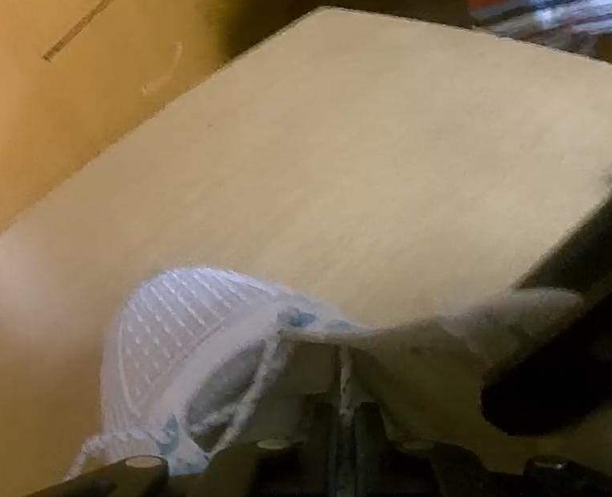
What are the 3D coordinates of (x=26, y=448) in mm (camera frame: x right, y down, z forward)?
(-144, 99, 270)

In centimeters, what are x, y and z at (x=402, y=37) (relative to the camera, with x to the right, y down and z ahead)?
(7.3, -16.4, 44.1)

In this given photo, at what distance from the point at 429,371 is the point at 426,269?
143 mm

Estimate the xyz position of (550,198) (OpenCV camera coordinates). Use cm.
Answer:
(11.9, -2.6, 27.4)

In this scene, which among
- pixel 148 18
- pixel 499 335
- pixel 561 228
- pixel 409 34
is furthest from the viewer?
pixel 148 18

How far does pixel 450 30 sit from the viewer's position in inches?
16.83

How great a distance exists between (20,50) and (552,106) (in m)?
0.440

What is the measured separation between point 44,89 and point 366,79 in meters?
0.300

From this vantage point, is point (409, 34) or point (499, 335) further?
point (409, 34)

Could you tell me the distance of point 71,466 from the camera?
0.248 m

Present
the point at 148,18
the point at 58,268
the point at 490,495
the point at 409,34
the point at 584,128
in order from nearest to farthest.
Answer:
1. the point at 490,495
2. the point at 584,128
3. the point at 58,268
4. the point at 409,34
5. the point at 148,18

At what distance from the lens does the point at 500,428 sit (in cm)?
11.6

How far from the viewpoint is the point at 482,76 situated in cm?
36.9

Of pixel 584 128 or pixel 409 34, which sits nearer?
pixel 584 128

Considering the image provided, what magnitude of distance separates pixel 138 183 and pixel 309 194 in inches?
5.43

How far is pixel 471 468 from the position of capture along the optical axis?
8.4 cm

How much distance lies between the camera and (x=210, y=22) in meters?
0.762

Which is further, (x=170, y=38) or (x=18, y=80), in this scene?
(x=170, y=38)

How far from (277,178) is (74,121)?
0.950 feet

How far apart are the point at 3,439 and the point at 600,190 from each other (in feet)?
1.092

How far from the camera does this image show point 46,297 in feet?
1.149

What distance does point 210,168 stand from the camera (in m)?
0.389

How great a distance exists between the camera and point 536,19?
524 mm
